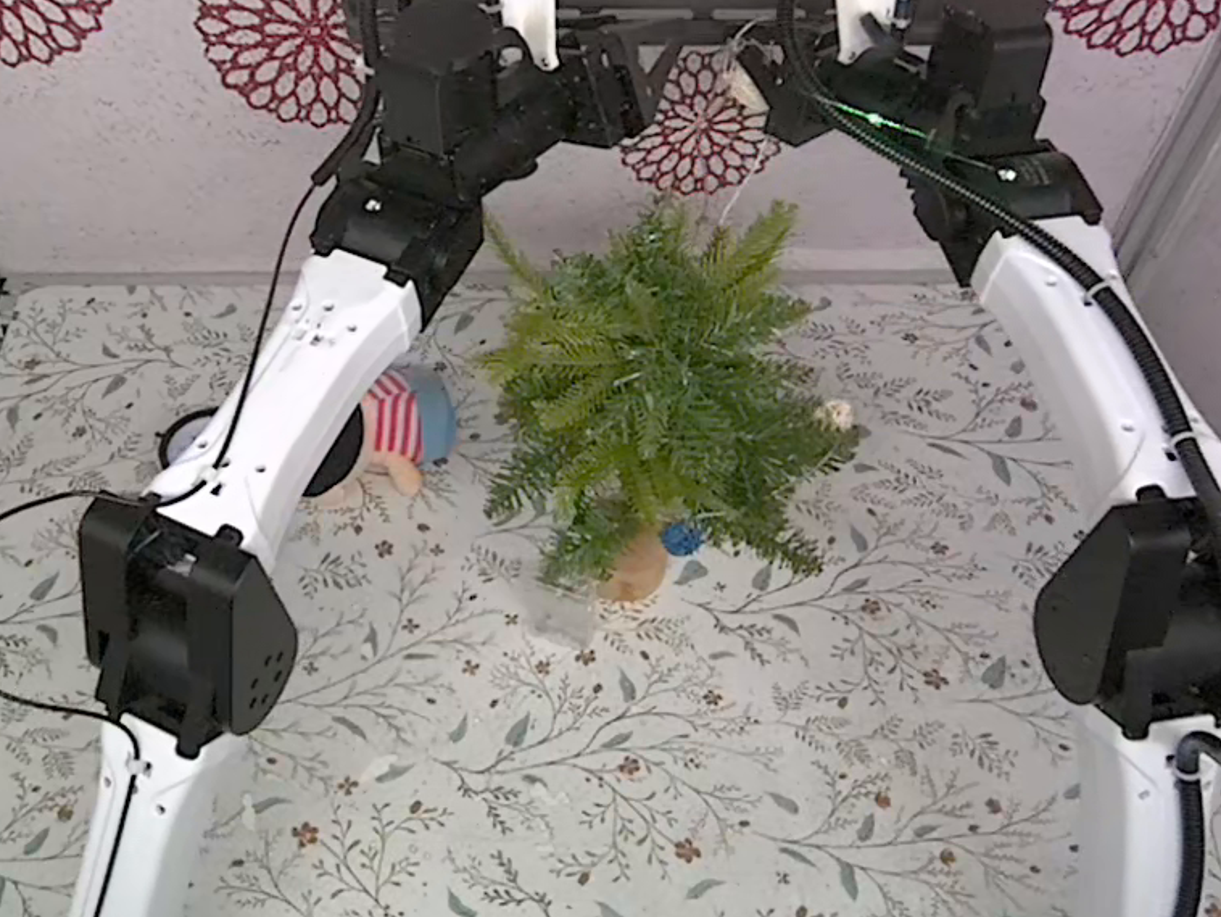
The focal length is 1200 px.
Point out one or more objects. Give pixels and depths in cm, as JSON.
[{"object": "small green christmas tree", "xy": [653, 385], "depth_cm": 76.4}, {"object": "plush doll striped shirt", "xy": [409, 414], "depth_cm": 104.7}, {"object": "clear battery box", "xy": [545, 611], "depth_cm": 96.2}]
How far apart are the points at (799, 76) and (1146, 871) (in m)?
0.49
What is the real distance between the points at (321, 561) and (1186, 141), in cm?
89.4
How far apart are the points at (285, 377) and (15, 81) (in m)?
0.64
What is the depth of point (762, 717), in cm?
93.9
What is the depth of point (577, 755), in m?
0.92
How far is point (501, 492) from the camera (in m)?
0.83
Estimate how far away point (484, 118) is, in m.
0.69
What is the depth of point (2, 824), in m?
0.89
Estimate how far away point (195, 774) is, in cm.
61.1
